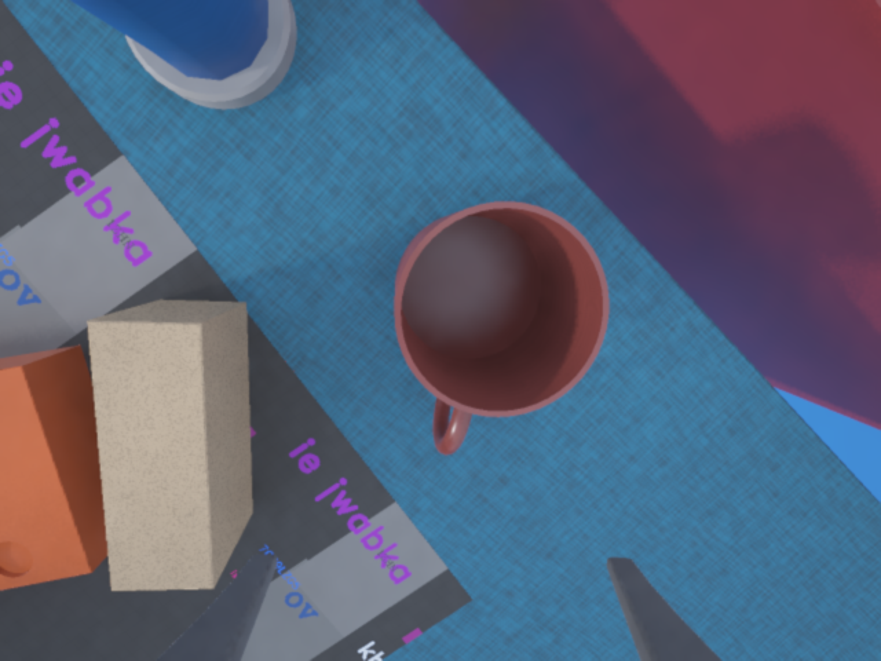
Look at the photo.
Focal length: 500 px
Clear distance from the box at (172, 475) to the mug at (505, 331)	9.4 cm
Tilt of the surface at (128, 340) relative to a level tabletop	0°
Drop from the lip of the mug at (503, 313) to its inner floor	10.2 cm
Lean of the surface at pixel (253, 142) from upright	90°
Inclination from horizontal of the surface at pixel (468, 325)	0°
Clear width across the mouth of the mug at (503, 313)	9.4 cm
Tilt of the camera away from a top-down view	12°
